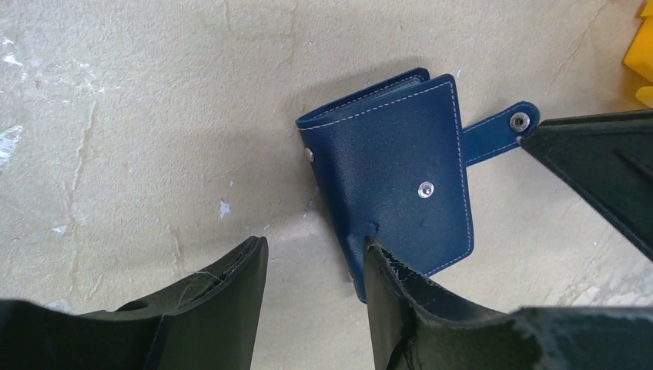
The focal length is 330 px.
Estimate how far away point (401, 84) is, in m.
0.159
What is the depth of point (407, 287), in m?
0.087
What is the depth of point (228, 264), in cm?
10.4
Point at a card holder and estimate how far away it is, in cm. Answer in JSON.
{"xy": [393, 150], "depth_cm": 15.4}
